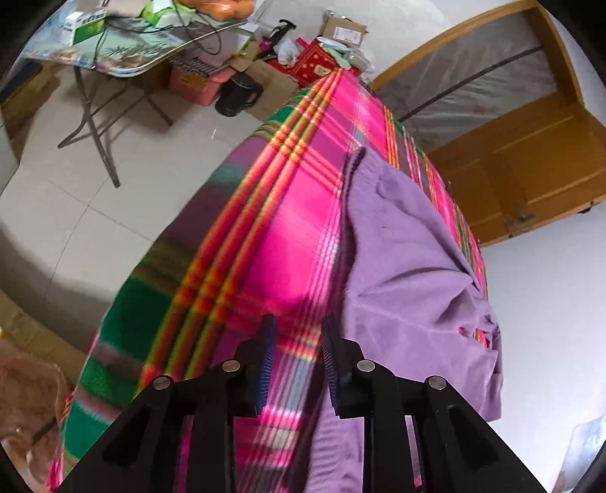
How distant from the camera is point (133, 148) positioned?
70.0cm

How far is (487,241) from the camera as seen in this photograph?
2.978 ft

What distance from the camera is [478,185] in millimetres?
1077

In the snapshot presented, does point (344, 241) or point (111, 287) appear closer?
point (344, 241)

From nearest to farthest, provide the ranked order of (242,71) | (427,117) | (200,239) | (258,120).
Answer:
(200,239)
(242,71)
(258,120)
(427,117)

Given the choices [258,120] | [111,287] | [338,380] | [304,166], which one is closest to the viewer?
[338,380]

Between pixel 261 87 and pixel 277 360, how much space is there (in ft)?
4.125

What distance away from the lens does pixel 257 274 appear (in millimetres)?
135

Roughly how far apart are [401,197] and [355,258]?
11.7 cm

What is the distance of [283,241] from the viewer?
152 mm

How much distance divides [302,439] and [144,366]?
0.349 ft

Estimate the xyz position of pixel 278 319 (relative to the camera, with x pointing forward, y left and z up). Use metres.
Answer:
(0.136, 0.014, -0.035)

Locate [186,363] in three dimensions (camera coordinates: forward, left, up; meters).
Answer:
(0.098, 0.057, -0.052)

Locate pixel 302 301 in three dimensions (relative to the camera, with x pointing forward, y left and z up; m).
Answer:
(0.150, -0.001, -0.026)

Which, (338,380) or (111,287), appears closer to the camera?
(338,380)

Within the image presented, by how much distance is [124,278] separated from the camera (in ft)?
1.947

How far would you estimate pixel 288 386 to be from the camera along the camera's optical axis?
0.416 ft

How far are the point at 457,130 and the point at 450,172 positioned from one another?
460 millimetres

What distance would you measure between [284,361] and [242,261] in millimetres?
64

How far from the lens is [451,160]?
1.368m

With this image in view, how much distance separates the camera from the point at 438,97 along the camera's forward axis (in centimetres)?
117.6

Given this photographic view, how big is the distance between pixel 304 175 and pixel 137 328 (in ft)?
0.524

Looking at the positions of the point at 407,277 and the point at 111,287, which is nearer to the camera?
the point at 407,277
